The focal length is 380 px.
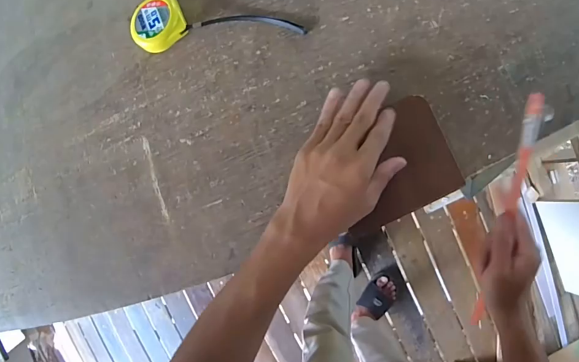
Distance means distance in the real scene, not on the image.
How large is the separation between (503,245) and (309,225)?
0.189 meters

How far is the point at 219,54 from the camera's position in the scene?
419 millimetres

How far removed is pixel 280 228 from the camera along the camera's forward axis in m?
0.342

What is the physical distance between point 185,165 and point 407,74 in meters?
0.270

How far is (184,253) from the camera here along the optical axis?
429 mm

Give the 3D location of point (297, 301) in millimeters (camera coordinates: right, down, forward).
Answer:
(6, 400, 1215)

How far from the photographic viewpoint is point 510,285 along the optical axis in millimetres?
317

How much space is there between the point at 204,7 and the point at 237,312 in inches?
13.38

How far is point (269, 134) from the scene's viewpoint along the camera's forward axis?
0.409 meters

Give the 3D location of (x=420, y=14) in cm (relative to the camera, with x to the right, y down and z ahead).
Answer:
(14.4, -18.8, 37.8)

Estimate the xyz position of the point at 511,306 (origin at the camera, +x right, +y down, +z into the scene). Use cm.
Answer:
(20.8, 13.8, 31.8)

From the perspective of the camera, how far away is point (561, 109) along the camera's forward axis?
346 mm

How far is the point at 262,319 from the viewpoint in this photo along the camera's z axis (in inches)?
13.22

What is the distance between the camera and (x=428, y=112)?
0.375m

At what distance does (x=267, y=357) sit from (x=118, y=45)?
112.1cm

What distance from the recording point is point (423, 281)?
1.129 m
